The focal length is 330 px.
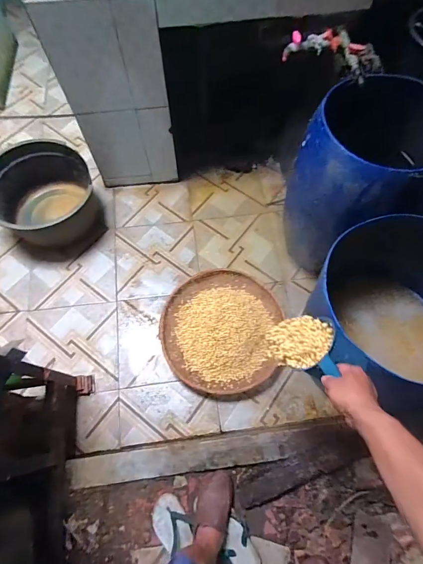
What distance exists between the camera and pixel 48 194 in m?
1.61

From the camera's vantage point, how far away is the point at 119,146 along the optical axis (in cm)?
156.4

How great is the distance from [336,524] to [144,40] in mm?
1745

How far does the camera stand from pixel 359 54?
111.9cm

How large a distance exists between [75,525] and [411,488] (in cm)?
113.4

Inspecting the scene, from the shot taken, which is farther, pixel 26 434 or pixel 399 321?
pixel 399 321

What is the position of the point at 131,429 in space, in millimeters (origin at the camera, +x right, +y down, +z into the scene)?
(-322, 591, 1328)

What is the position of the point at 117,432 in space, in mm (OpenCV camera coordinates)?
(-376, 603, 1324)

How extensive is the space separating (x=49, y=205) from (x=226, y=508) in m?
1.49

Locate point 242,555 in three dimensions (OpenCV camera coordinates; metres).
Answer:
(0.099, 0.886, 1.075)

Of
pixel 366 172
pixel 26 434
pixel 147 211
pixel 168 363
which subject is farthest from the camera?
pixel 147 211

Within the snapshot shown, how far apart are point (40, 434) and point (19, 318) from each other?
0.59 metres

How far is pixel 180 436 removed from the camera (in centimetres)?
131.6

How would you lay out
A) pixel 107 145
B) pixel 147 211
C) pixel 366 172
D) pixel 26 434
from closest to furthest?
pixel 366 172
pixel 26 434
pixel 107 145
pixel 147 211

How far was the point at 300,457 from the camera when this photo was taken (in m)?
1.16

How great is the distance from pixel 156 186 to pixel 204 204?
29.8 centimetres

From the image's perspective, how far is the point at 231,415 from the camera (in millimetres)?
1359

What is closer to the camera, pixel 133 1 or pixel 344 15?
pixel 133 1

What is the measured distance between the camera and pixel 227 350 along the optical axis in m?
1.40

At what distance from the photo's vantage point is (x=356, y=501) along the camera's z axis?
3.541 feet

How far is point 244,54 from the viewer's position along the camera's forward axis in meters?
1.47

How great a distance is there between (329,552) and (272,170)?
1.65m

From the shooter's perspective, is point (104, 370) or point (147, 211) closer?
point (104, 370)
